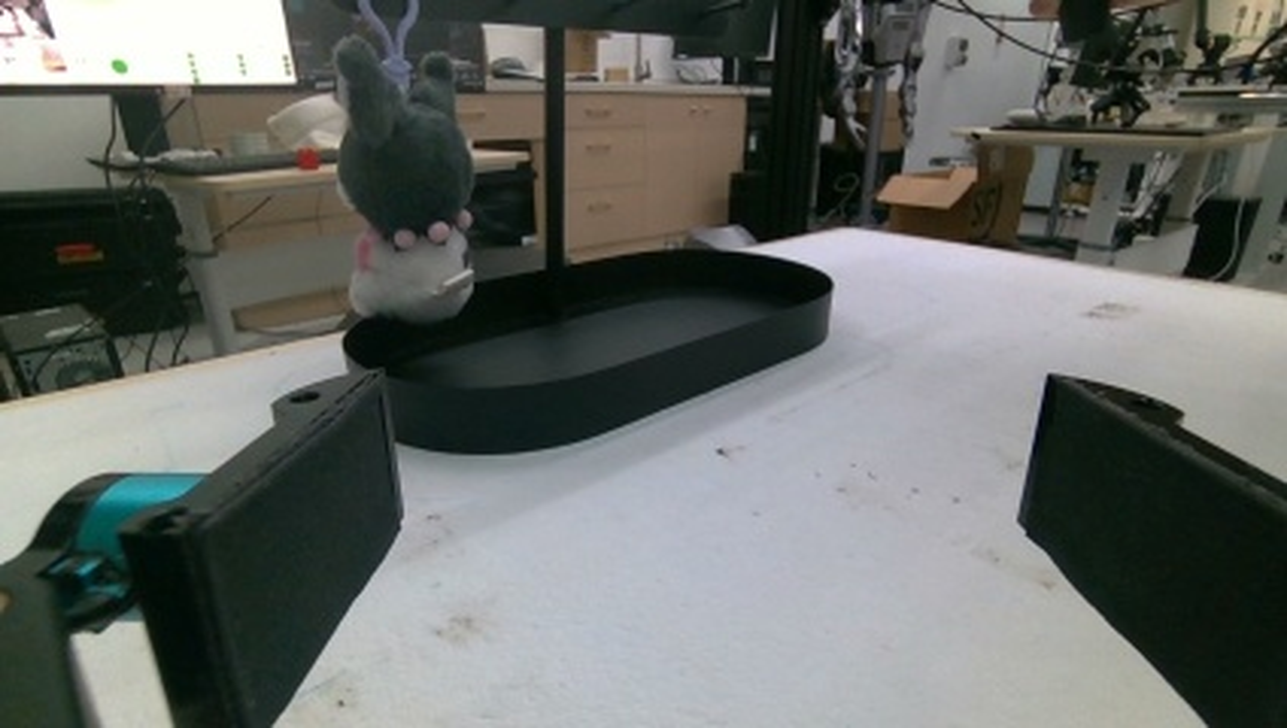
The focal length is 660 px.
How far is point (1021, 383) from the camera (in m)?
0.333
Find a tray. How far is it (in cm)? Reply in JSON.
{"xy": [584, 344], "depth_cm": 38.2}
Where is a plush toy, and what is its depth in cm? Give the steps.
Location: (405, 147)
Edge pixels: (403, 94), (409, 321)
Apparent span = sqrt((409 - 403)**2 + (321 - 94)**2) = 227 px
Real span ~ 10.5 cm
Distance from the camera = focal length * real span / apparent span = 660 * 10.5 / 227 = 30.5 cm
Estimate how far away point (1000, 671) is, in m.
0.162
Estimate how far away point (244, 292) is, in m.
1.615
